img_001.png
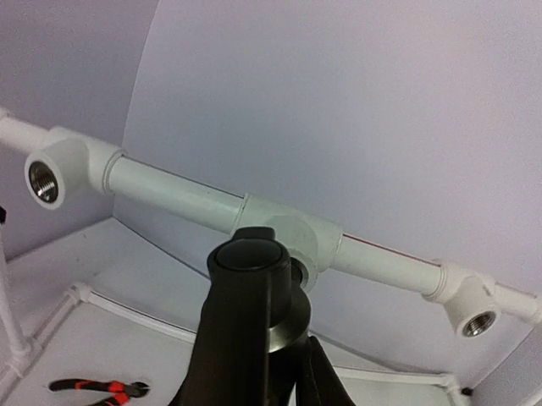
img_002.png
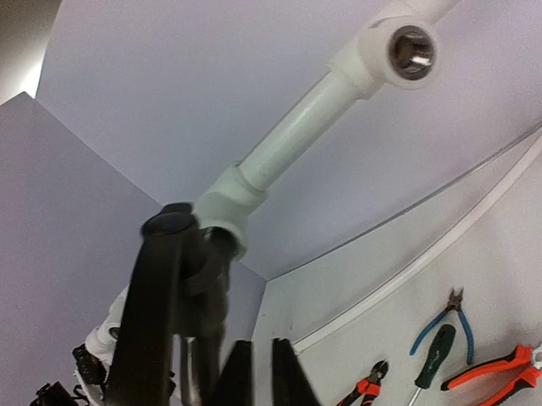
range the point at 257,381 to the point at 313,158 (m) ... 0.529
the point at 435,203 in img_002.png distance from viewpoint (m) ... 0.533
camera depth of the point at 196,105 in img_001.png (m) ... 0.597
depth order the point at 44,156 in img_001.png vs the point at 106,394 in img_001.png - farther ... point at 106,394 in img_001.png
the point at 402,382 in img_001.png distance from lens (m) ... 0.533
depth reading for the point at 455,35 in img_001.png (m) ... 0.386
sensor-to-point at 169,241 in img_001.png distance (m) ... 0.719
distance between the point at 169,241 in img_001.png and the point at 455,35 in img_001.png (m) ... 0.785
